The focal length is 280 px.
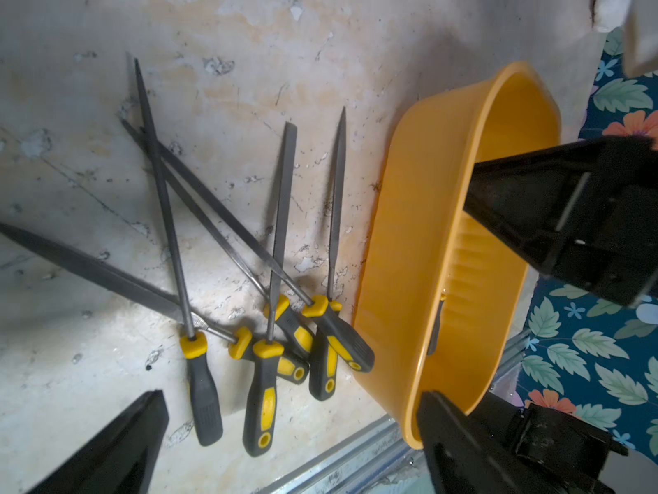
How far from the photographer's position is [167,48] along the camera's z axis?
109mm

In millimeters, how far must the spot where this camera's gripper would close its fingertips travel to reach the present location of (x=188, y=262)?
83

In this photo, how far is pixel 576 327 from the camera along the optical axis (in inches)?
23.54

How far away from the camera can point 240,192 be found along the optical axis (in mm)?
144

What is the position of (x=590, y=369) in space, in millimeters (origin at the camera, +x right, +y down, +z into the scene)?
(492, 219, 587)

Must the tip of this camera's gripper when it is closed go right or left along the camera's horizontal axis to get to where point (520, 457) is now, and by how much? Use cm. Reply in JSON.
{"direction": "right", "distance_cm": 5.6}

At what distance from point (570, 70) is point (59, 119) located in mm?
607

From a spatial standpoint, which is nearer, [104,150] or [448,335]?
[104,150]

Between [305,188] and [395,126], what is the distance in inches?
3.63

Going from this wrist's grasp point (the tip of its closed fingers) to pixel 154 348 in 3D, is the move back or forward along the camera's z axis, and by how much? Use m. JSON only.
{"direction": "forward", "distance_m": 0.035}

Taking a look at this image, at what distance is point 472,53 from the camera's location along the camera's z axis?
0.265m

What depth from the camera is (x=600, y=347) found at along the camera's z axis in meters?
0.576

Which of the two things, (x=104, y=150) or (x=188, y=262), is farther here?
(x=188, y=262)

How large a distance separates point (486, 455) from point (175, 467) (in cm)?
16.6

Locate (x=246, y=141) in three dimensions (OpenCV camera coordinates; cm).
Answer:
(-4.4, -5.1, 14.0)

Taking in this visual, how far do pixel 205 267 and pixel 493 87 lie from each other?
175 mm

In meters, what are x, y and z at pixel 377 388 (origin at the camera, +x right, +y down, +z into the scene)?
(0.033, 0.096, 0.205)

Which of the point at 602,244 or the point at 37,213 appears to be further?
the point at 602,244

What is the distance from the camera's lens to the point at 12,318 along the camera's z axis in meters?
0.091

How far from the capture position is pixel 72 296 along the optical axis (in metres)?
0.102

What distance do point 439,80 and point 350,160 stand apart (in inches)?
4.52

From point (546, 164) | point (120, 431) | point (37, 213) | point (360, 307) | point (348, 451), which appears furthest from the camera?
point (348, 451)

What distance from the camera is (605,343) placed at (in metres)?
0.572

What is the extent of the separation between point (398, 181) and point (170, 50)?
14.8cm

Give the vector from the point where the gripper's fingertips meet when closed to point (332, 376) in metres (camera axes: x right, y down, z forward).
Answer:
(0.012, 0.028, 0.086)

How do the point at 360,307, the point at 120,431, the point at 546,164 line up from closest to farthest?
the point at 120,431
the point at 546,164
the point at 360,307

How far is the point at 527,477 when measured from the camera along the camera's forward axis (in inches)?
2.68
